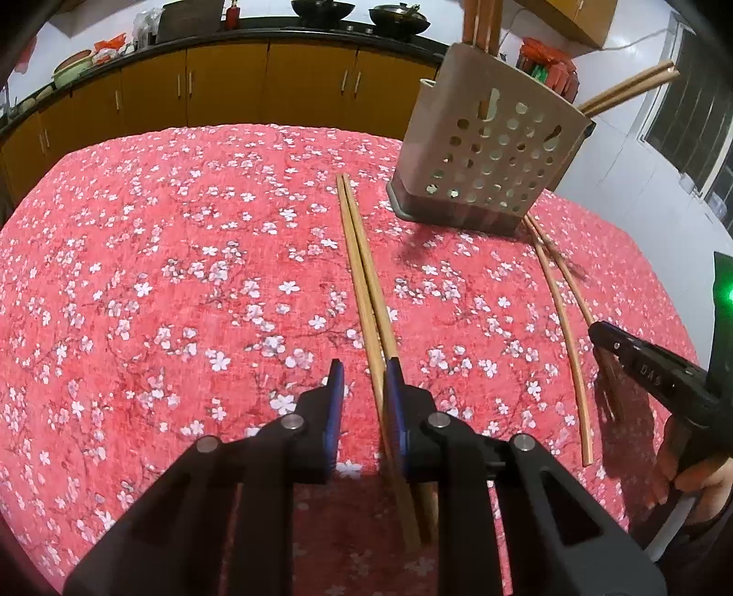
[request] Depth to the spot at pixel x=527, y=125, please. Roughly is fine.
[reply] About 15 cm.
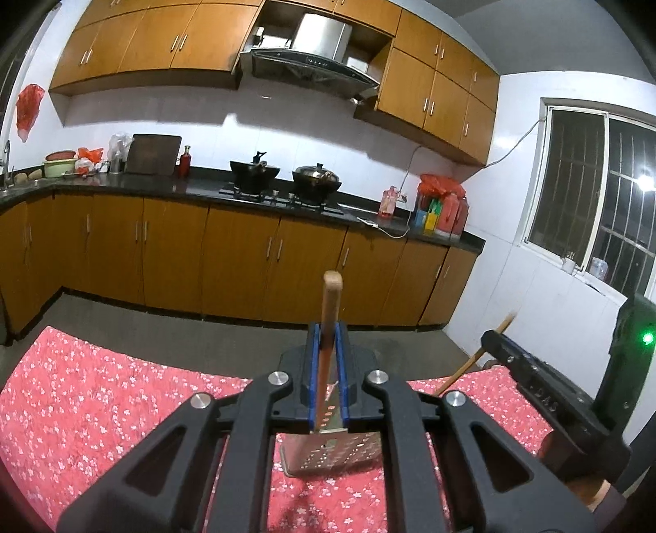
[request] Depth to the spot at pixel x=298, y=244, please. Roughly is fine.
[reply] About 136 cm.
